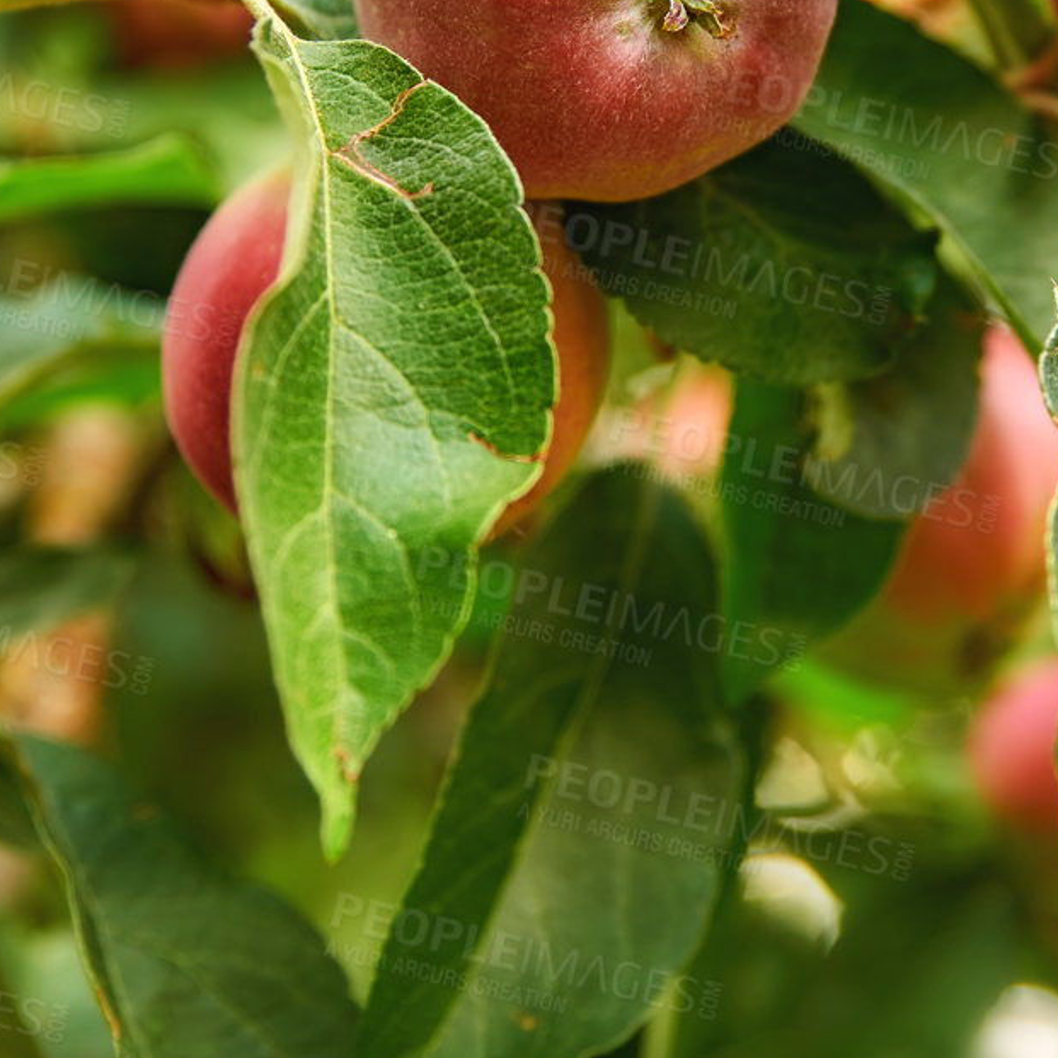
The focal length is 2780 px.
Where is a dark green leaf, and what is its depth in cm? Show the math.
Position in the image: (382, 397)
Opposite edges: (336, 852), (406, 67)
Size in the image = √((406 − 336)² + (852 − 67)²) = 788 px
Actual size ≈ 9.4 cm
Distance = focal length × actual size / size in the image = 2780 × 9.4 / 788 = 33.2 cm
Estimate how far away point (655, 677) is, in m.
0.45
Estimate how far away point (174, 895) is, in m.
0.44
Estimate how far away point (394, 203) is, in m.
0.34
